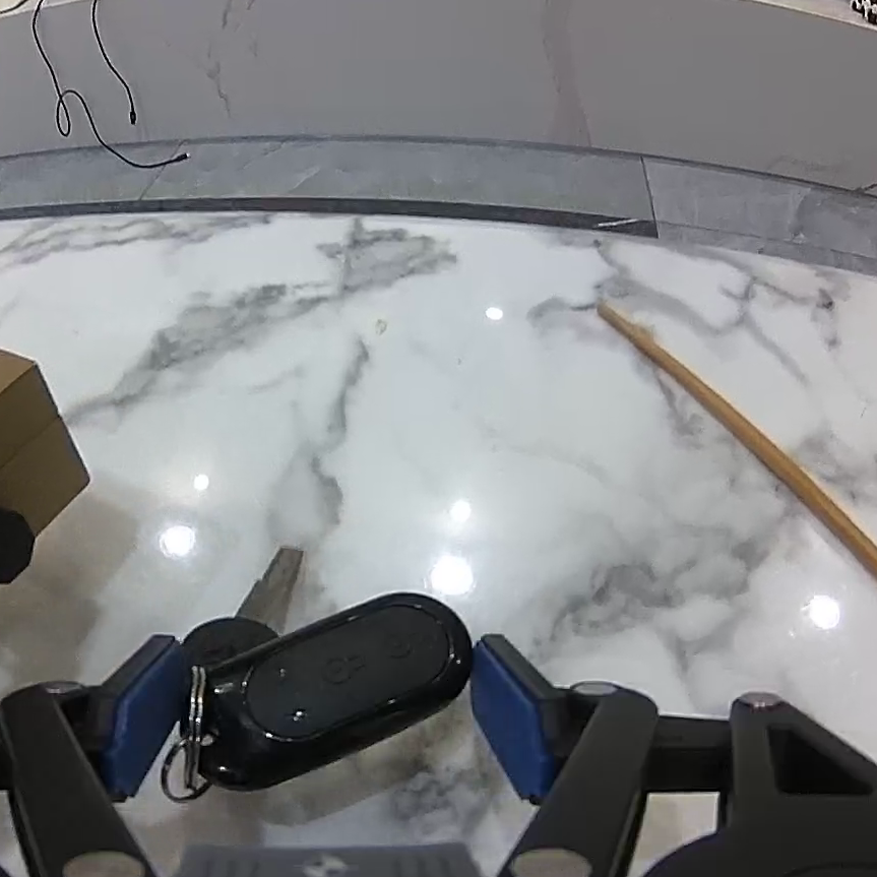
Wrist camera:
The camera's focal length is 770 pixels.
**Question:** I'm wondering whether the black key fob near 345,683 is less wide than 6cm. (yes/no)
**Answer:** Yes.

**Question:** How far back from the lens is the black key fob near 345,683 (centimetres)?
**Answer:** It's 14cm away.

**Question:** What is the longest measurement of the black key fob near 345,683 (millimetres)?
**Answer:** About 53mm.

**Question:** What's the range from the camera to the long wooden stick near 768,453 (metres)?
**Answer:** That's 0.22m.

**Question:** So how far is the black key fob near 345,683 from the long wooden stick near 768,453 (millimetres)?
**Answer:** Straight line: 173mm.

